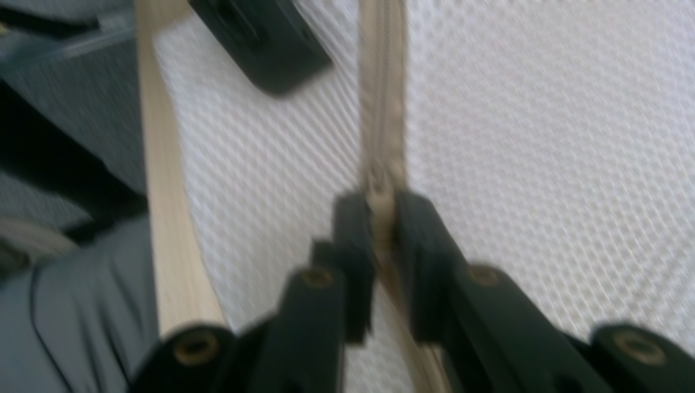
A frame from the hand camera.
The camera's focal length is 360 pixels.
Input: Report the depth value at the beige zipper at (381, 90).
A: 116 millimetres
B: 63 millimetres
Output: A
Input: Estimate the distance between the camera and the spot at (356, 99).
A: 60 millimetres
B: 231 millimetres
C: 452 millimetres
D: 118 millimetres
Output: D
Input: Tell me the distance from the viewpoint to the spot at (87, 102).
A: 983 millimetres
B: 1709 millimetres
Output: A
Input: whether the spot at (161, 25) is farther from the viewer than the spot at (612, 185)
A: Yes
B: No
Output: A
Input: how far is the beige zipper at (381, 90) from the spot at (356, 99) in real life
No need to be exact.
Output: 8 millimetres.
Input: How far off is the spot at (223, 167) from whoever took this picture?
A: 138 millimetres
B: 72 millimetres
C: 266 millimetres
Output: A
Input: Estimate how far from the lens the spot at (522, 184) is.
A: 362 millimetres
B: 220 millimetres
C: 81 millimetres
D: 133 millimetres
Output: D
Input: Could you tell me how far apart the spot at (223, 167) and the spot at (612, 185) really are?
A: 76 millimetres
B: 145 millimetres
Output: B
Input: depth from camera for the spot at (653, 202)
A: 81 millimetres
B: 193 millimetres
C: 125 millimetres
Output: C
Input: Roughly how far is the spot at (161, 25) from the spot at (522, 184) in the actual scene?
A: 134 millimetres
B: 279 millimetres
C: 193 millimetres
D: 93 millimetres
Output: C
